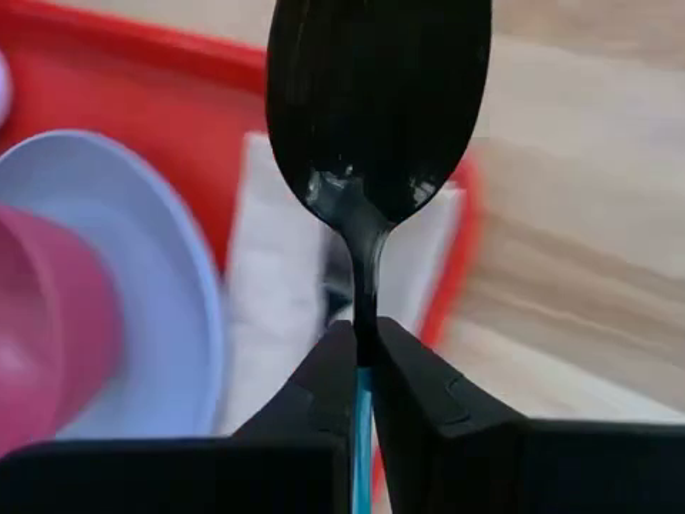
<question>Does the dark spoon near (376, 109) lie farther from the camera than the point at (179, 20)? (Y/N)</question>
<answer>N.</answer>
